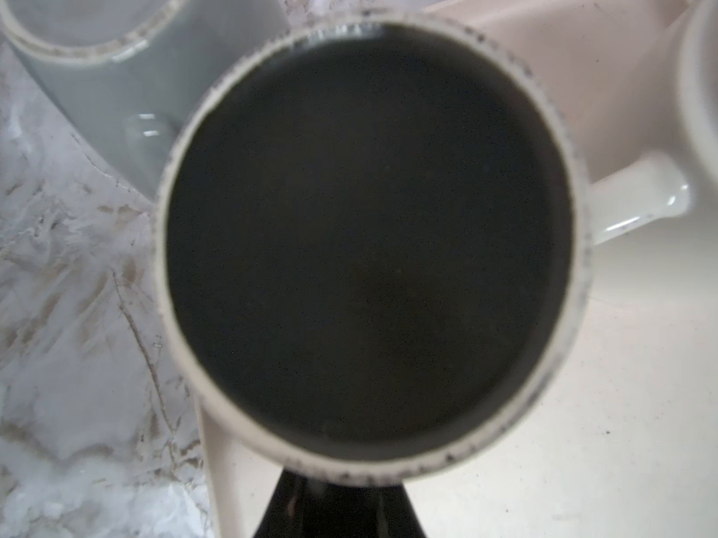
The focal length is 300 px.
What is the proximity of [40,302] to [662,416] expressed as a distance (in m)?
0.310

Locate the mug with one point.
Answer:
[361, 241]

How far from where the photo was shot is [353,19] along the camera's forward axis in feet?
0.223

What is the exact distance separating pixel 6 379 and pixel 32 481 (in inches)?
2.05

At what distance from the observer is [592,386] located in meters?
0.137

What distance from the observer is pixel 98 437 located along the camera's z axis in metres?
0.144

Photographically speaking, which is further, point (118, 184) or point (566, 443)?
point (118, 184)

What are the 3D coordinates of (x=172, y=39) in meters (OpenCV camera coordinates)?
(-0.051, -0.059, 0.082)

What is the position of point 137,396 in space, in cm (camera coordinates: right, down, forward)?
(-11.3, 6.1, 14.6)

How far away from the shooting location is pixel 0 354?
15.3 centimetres

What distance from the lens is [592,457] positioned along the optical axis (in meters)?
0.132

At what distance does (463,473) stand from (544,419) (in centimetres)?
4.2

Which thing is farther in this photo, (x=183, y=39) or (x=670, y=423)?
(x=670, y=423)

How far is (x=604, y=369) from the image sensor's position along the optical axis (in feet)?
0.452

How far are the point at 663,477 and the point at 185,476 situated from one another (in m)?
0.213

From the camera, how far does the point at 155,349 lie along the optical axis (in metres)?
0.150

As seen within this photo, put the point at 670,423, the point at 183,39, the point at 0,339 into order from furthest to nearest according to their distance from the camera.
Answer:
the point at 0,339
the point at 670,423
the point at 183,39

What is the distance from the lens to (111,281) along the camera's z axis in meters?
0.157
